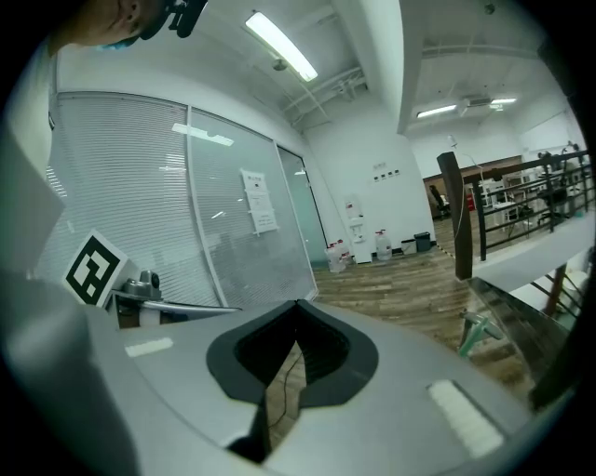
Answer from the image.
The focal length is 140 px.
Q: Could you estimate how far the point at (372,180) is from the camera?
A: roughly 2.35 m
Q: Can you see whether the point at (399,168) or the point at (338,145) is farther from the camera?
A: the point at (338,145)
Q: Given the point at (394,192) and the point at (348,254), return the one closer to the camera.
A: the point at (394,192)
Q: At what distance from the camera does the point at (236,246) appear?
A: roughly 1.12 m
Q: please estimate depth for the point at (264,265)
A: roughly 1.34 m
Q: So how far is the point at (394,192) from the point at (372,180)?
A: roughly 0.45 m
